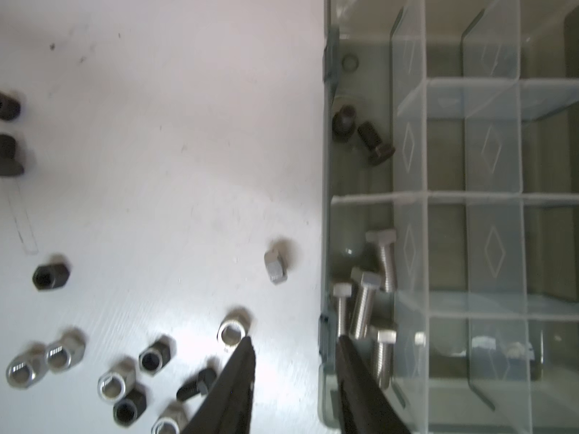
If the gripper had to move its fingertip point to the silver bolt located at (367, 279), what x, y, z displacement in centimeters along the camera axes (x right, y down, z forward) would that be?
Answer: (5.5, -0.3, 8.8)
Compute the offset of the black screw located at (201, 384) from the fingertips (where they meet when closed) in the camera frame, x right, y down, z forward, in centimeters.
Answer: (-7.5, 8.1, 10.2)
What would the camera-frame (x right, y down, z forward) coordinates of the silver nut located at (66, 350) be, in centimeters, if you shifted the origin to the gripper's fingertips?
Answer: (-19.0, 5.8, 10.8)
